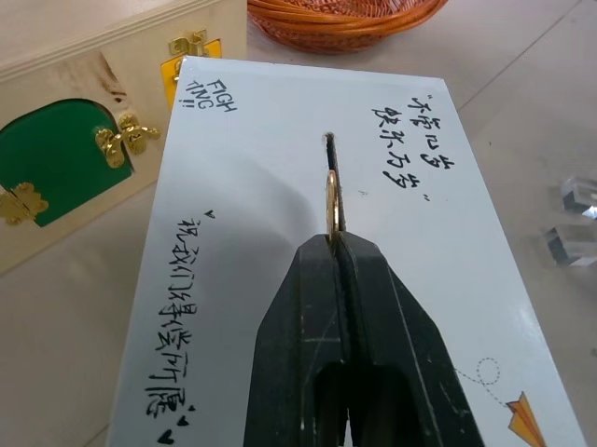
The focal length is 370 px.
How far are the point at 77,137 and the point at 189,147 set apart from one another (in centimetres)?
10.9

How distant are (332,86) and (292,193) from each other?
0.206ft

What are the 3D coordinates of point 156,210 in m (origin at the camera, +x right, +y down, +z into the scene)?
(-0.046, -0.004, 0.119)

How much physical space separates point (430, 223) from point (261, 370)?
89 millimetres

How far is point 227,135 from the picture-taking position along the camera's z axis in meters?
0.14

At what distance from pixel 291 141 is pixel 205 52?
133 mm

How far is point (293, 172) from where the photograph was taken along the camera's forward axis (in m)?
0.13

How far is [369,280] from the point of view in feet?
0.23

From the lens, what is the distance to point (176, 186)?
0.405ft

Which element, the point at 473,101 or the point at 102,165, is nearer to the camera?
the point at 102,165

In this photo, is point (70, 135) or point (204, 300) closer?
point (204, 300)

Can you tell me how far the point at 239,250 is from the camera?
0.11 m

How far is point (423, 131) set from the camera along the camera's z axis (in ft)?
0.50

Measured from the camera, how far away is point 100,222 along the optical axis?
0.25 m

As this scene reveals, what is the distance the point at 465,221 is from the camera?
0.13 m

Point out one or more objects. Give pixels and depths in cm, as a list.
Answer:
- gold coin (331, 199): 11.8 cm

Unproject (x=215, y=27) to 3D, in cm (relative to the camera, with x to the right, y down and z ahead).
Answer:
(-5.1, -12.1, 22.4)

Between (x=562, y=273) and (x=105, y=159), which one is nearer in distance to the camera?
(x=105, y=159)
